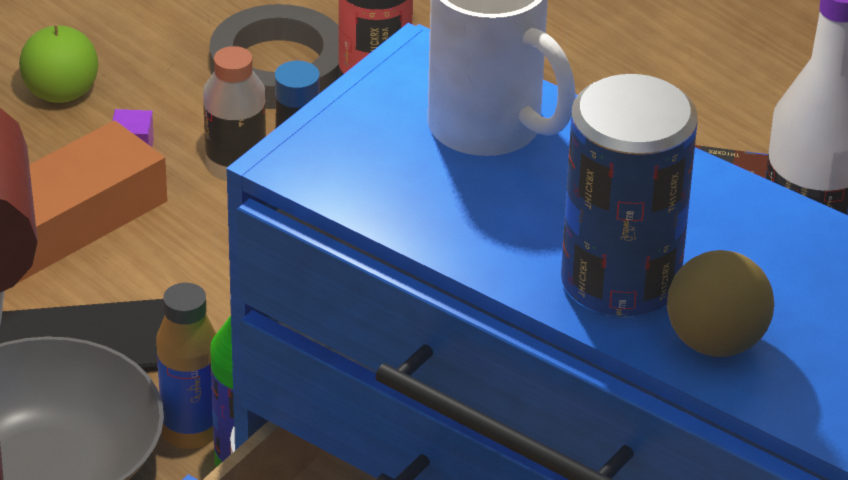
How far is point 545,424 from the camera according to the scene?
1.64m

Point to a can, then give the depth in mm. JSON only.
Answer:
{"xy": [627, 194], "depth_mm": 1555}

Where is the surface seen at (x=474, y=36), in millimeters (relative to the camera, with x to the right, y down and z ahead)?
(28, -114, 1667)

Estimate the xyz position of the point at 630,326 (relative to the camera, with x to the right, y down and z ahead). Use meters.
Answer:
(0.112, 0.047, 1.611)

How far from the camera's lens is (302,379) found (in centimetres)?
175.1

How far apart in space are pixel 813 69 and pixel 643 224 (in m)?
0.59

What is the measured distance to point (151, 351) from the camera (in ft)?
7.30

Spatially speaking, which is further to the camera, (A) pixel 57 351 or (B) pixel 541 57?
(A) pixel 57 351

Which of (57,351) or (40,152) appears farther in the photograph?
(40,152)

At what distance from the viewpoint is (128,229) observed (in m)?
2.35

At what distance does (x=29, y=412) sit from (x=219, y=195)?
11.37 inches

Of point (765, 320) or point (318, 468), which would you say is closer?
point (765, 320)

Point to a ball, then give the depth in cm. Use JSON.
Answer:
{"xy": [720, 303], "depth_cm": 155.6}

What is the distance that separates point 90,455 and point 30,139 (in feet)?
1.24

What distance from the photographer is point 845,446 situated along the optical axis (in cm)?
154.4

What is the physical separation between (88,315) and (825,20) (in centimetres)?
59.8

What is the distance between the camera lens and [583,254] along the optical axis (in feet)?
5.23

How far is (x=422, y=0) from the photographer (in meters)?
2.59

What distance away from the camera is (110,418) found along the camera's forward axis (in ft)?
7.10
